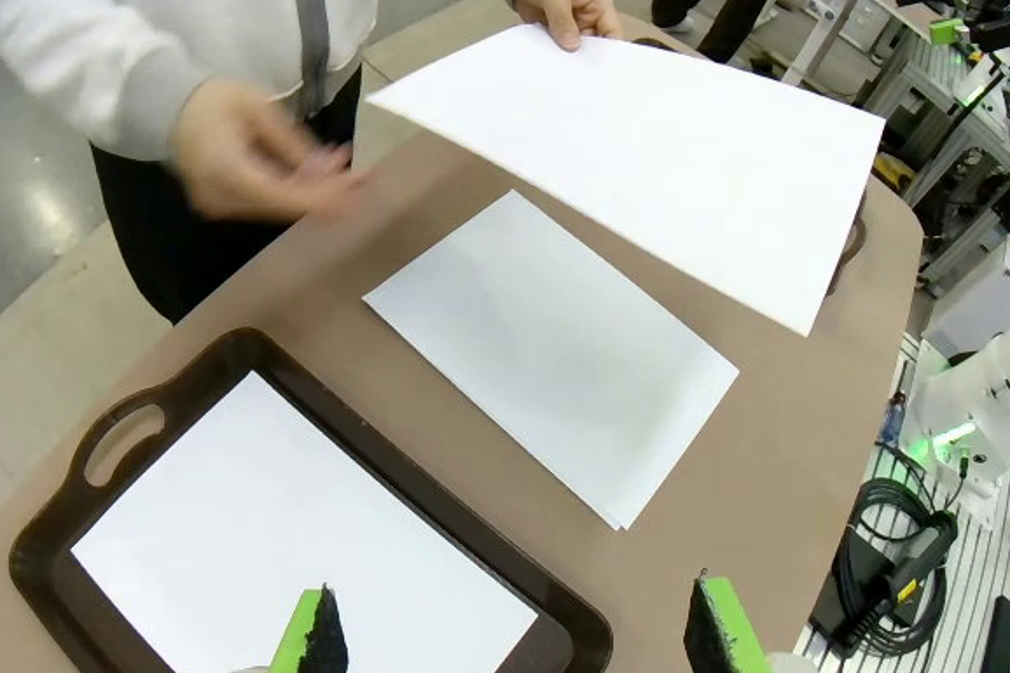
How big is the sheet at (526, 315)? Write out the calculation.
True size ≈ 29.6 cm
Endpoints: (443, 240), (681, 454)
Apparent size = √((681 − 443)² + (454 − 240)²) = 320 px
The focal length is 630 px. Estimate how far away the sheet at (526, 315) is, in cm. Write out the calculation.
Depth = focal length × true size ÷ apparent size = 630 × 29.6 ÷ 320 = 58.3 cm
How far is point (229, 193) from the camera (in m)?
0.364
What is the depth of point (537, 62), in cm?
42.6
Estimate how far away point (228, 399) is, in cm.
47.5
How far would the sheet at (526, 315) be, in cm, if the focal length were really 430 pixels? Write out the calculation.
Depth = focal length × true size ÷ apparent size = 430 × 29.6 ÷ 320 = 39.8 cm
